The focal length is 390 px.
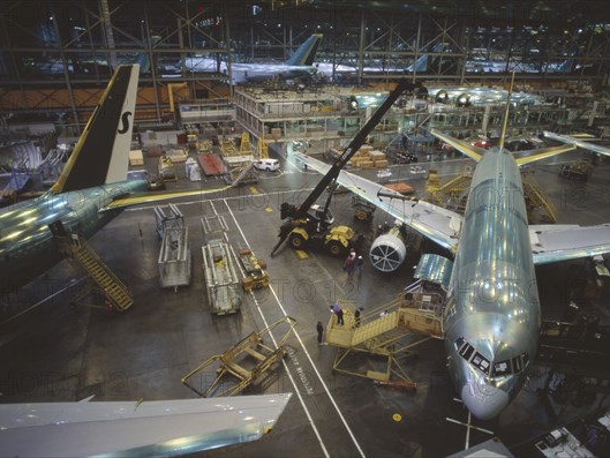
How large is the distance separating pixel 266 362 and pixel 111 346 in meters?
9.26

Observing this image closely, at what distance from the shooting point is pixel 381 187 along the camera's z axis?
1387 inches

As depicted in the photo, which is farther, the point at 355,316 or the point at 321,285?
the point at 321,285

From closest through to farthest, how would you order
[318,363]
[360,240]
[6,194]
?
1. [318,363]
2. [360,240]
3. [6,194]

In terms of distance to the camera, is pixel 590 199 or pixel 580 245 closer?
pixel 580 245

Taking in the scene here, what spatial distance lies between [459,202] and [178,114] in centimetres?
5606

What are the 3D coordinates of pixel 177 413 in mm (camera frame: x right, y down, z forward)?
(-3168, 4575, 9786)

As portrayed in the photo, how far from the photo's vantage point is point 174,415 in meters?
9.72

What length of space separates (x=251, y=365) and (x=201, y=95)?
65.8m

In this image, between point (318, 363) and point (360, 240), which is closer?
point (318, 363)

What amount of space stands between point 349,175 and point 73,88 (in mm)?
55496

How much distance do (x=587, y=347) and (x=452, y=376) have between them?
5389 mm

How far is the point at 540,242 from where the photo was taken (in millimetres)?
26577

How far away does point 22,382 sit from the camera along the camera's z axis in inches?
795

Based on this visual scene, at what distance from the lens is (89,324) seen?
80.2 feet

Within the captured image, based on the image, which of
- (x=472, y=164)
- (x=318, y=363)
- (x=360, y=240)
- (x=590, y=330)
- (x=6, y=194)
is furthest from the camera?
(x=472, y=164)

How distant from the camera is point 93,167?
27.2 metres

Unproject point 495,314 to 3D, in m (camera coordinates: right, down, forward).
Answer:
(7.13, 3.19, 14.51)

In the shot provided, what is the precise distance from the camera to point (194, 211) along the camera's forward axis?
40549 millimetres

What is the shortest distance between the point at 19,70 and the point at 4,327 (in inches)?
2380

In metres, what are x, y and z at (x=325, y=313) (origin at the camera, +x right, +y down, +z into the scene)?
(1.36, 5.47, 25.44)

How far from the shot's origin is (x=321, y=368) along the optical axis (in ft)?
69.3

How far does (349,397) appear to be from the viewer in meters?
19.3
